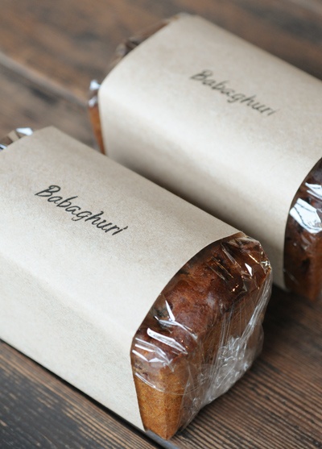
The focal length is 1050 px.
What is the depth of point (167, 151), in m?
0.54
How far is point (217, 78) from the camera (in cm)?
53.9
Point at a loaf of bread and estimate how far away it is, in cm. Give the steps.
Pixel: (200, 333)
Edge pixels: (147, 428), (252, 239)
Span in the image = sqrt((252 - 147)^2 + (428 - 239)^2) = 216 px
True span ≈ 9.5 cm
Depth = focal length * true span / span in the image = 1050 * 9.5 / 216 = 46.2 cm
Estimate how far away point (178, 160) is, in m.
0.53
